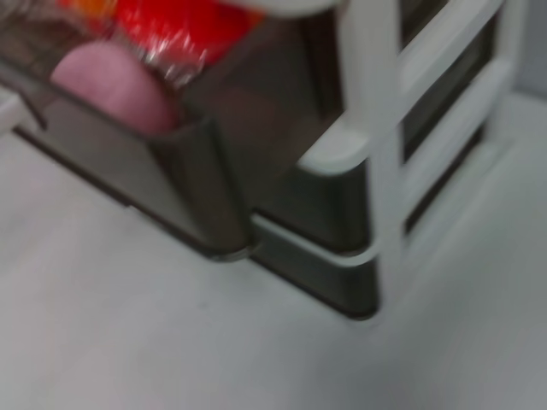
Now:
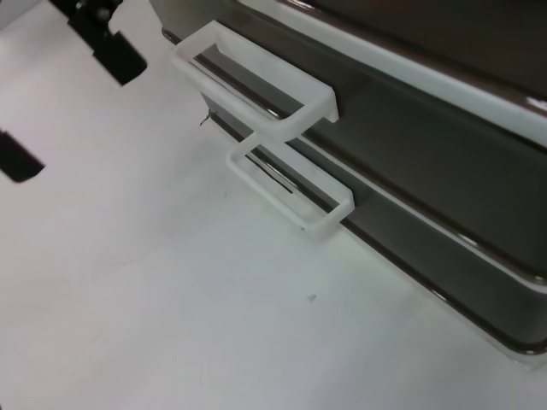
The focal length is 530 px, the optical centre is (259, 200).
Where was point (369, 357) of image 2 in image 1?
[248, 344]
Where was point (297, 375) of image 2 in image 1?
[193, 367]
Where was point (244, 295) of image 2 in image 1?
[146, 311]
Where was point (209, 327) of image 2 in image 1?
[118, 341]
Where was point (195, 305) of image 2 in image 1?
[104, 325]
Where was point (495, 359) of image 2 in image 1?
[339, 330]
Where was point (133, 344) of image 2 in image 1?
[51, 365]
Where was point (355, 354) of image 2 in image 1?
[237, 344]
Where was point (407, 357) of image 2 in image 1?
[276, 339]
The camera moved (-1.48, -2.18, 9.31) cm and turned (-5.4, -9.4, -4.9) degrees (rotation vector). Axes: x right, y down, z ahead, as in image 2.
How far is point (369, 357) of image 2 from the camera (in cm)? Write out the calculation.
Match in image 1: (248, 344)
Lens distortion: small
Corrected for the turn = (248, 344) rotated by (5.4, 9.4, 4.9) degrees = (325, 295)
Disparity in y = 295 - 357 = -62 px
Pixels from centre = 295 - 200 = 95 px
Depth = (focal length * move down - pixels from centre * move ahead) / disparity = (530 * (-2.18) - 95 * 9.31) / (-62) = (-1155.4 - 884.45) / (-62) = -2039.85 / (-62) = 32.9 cm
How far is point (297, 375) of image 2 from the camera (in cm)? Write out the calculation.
Match in image 1: (193, 367)
Lens distortion: small
Corrected for the turn = (193, 367) rotated by (5.4, 9.4, 4.9) degrees = (269, 310)
Disparity in y = 310 - 375 = -65 px
Pixels from centre = 310 - 200 = 110 px
Depth = (focal length * move down - pixels from centre * move ahead) / disparity = (530 * (-2.18) - 110 * 9.31) / (-65) = (-1155.4 - 1024.1) / (-65) = -2179.5 / (-65) = 33.5 cm
